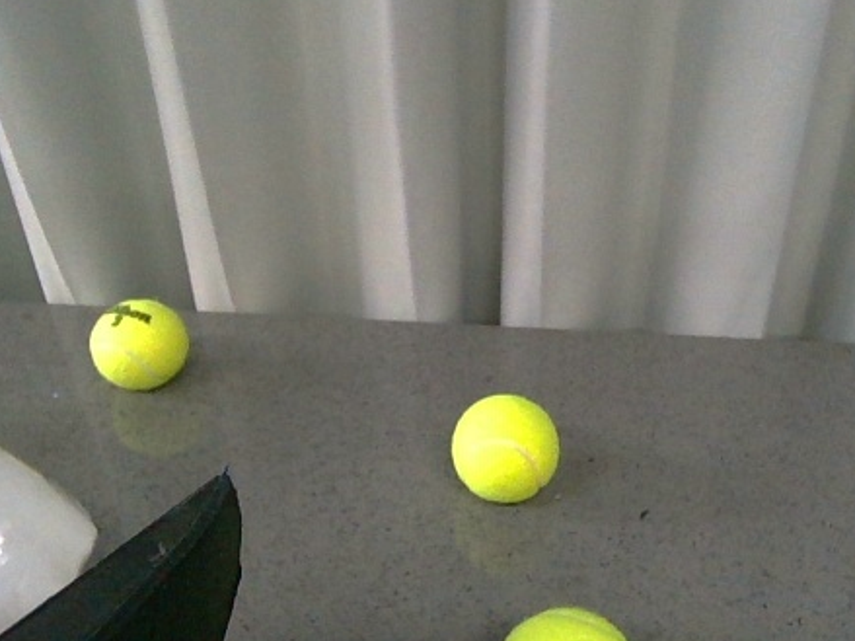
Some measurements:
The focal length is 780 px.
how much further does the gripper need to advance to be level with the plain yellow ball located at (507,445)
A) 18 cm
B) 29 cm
B
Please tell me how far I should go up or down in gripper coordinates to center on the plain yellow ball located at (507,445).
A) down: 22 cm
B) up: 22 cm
A
